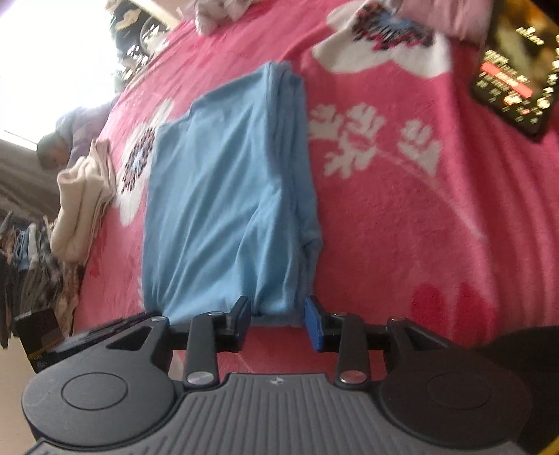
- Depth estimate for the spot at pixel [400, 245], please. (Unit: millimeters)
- 162 mm.
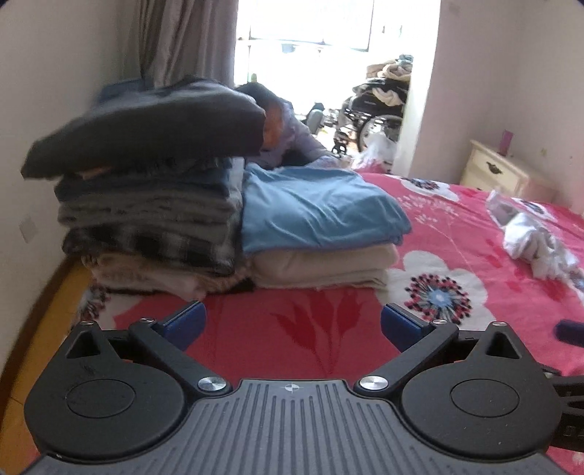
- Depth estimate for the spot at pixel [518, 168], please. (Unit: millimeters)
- 1069 mm.
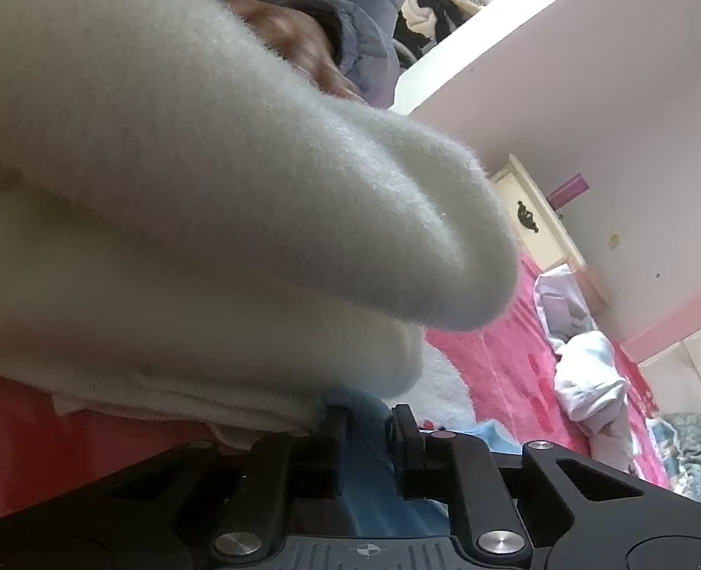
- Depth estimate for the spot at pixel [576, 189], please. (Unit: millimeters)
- 1404 mm.
